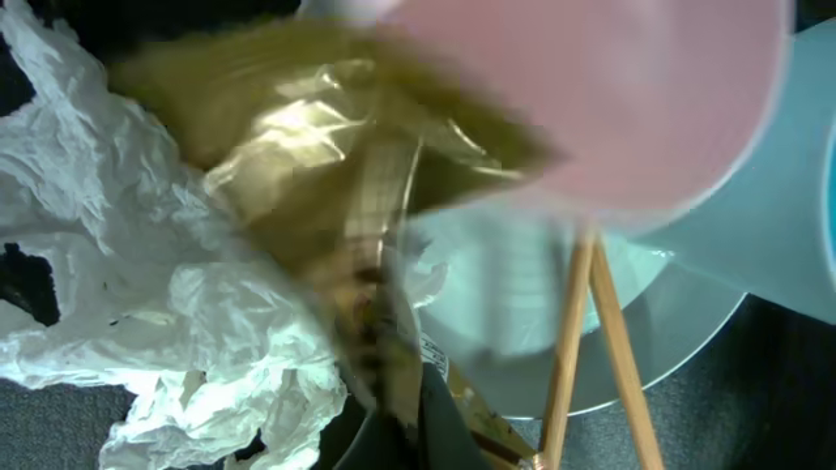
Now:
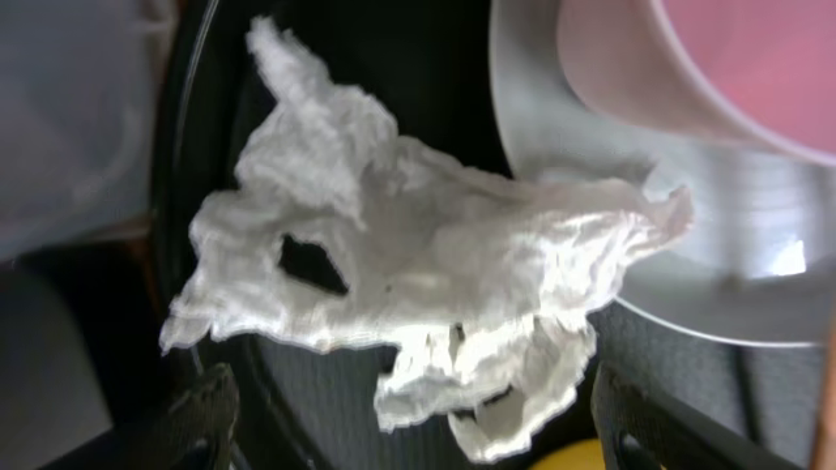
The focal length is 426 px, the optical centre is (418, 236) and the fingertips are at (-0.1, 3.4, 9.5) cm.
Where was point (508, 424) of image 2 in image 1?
out of view
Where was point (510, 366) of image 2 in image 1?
[253, 420]
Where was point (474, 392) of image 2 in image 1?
[217, 447]
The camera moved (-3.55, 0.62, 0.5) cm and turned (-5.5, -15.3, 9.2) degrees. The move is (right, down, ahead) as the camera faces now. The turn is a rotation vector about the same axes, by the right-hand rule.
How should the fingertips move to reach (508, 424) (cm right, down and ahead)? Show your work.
Match in image 1: out of view, so can't triangulate
Estimated depth ≈ 14.5 cm
Right of the camera = (x − centre x) × depth ÷ focal length = (508 − 418) × 14.5 ÷ 426 = 3.1 cm
Down from the camera = (y − centre y) × depth ÷ focal length = (424 − 236) × 14.5 ÷ 426 = 6.4 cm
From the fingertips = (right, down, depth) − fingertips = (3.1, 6.4, 14.5) − (-0.1, 3.4, 9.5) = (3.2, 3.0, 5.0) cm
If I closed now, would that point be between the fingertips? no
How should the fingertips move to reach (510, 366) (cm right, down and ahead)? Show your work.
Match in image 1: (253, 420)
Lens distortion: small
With the camera's turn undone = (253, 420) rotated by (5.5, 15.3, -9.2) degrees = (402, 378)
Parallax in x = 402 − 510 = -108 px
Pixels from centre = 402 − 418 = -16 px
Depth = (focal length × move right − pixels from centre × move ahead) ÷ parallax = (426 × (-3.55) − (-16) × 0.5) ÷ (-108) = (-1512.3 − (-8)) ÷ (-108) = -1504.3 ÷ (-108) = 13.9 cm
Right of the camera = (x − centre x) × depth ÷ focal length = (510 − 418) × 13.9 ÷ 426 = 3.0 cm
Down from the camera = (y − centre y) × depth ÷ focal length = (366 − 236) × 13.9 ÷ 426 = 4.2 cm
From the fingertips = (right, down, depth) − fingertips = (3.0, 4.2, 13.9) − (-0.1, 3.4, 9.5) = (3.1, 0.8, 4.4) cm
If I closed now, would that point be between the fingertips? no
